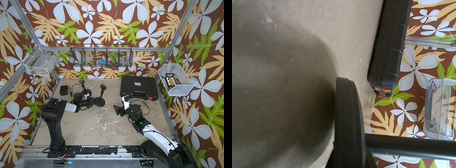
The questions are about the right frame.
left/right shift for the pole near x=425, y=147 = right by 64 mm
approach-axis distance from the gripper tips to the pole near x=425, y=147 = 11 mm
